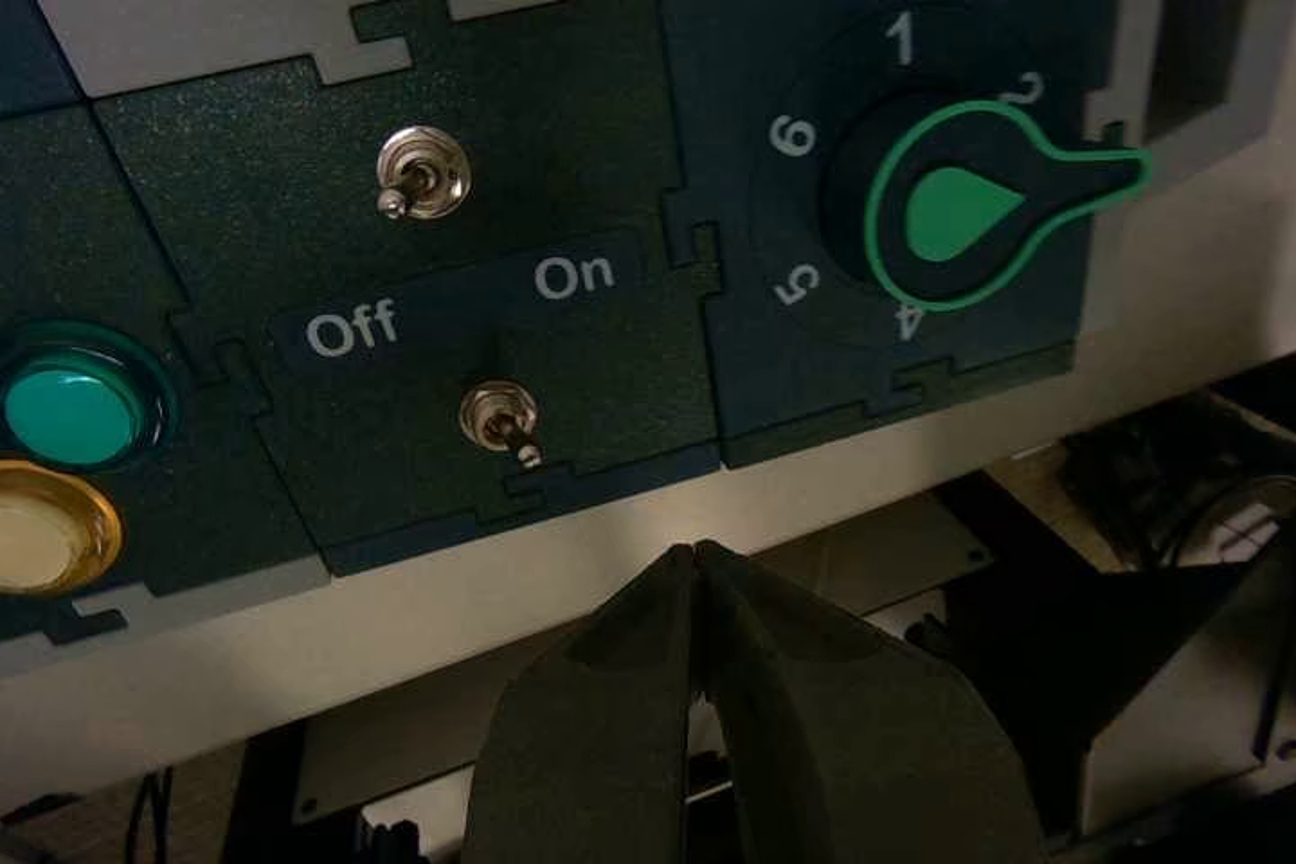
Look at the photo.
Prompt: Find the depth of the twin top switch @ (420, 173).
Response: 14.7 centimeters

Prompt: Find the depth of the bottom switch @ (503, 423).
Response: 17.1 centimeters

Prompt: Distance from the bottom switch @ (503, 423) to the twin top switch @ (420, 173)?
Response: 5.4 centimeters

Prompt: How far should the jaws open to grab the twin top switch @ (420, 173)?
Response: 1.8 centimeters

